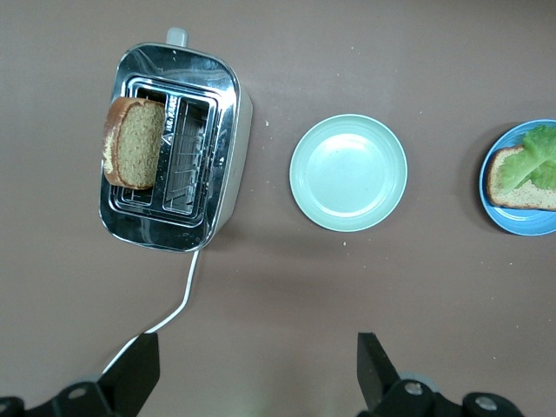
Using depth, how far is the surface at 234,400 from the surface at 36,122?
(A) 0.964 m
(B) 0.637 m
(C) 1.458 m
B
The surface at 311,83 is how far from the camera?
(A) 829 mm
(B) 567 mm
B
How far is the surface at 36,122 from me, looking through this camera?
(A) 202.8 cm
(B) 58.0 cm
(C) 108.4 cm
B
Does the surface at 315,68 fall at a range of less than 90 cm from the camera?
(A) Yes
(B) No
A
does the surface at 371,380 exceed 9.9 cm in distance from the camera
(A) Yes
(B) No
A
